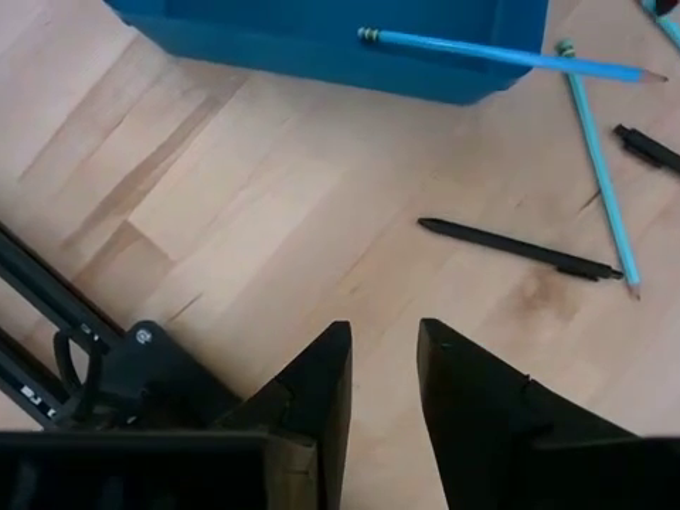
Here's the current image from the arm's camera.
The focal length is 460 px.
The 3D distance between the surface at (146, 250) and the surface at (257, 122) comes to 0.119 m.
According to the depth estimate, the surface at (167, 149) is 0.320 m from the camera.
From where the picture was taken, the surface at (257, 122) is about 0.322 m away.
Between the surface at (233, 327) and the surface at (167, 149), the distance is 0.134 m.
